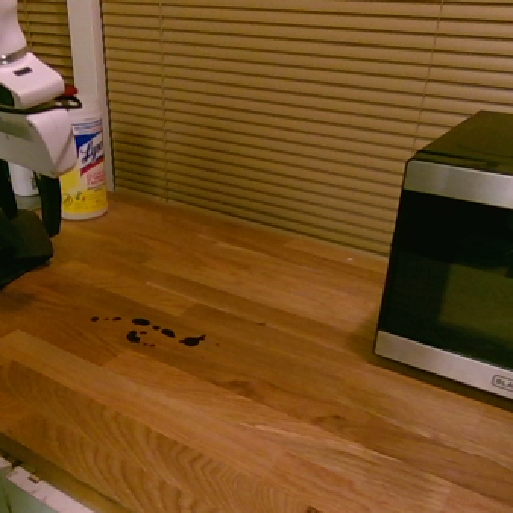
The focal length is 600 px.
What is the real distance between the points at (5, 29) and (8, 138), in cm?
11.8
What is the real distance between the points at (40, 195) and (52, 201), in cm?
1.6
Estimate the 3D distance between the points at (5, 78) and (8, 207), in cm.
21.0
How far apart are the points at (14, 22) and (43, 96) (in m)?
0.086
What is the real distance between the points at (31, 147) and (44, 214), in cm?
9.5
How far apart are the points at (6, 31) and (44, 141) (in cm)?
11.8
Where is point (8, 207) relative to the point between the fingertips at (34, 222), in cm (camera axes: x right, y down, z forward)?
-3.7, -2.2, 0.8
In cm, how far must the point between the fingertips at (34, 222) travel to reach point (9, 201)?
4.6
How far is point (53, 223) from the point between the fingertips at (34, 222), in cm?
5.1
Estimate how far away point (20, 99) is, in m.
0.627
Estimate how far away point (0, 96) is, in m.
0.642
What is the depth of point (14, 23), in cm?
64.4
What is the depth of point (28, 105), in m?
0.637
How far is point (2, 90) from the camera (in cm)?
63.5
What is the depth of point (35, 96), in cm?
63.7
